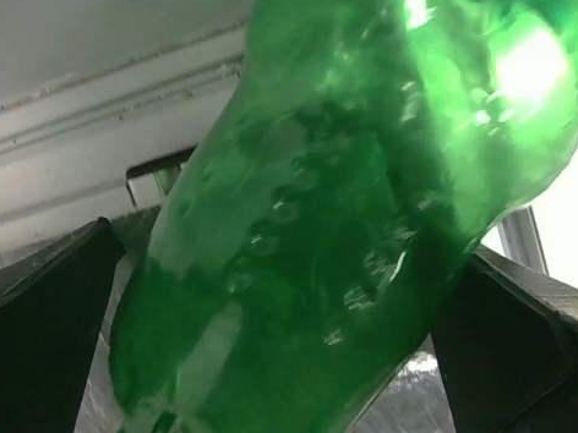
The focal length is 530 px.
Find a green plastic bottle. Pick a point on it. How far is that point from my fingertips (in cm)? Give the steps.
Where the fingertips would meet: at (262, 230), depth ≈ 15.0 cm
Green plastic bottle: at (339, 193), depth ≈ 9.0 cm
Ahead = object depth - fingertip depth = 9.0 - 15.0 = -6.0 cm
Right of the fingertips ≈ 1.4 cm
Down from the fingertips ≈ -1.3 cm
Straight-line distance = √(ahead² + right² + down²) = √((-6.0)² + 1.4² + (-1.3)²) = 6.3 cm
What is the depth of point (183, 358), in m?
0.098
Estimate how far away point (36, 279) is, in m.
0.098
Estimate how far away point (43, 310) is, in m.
0.101
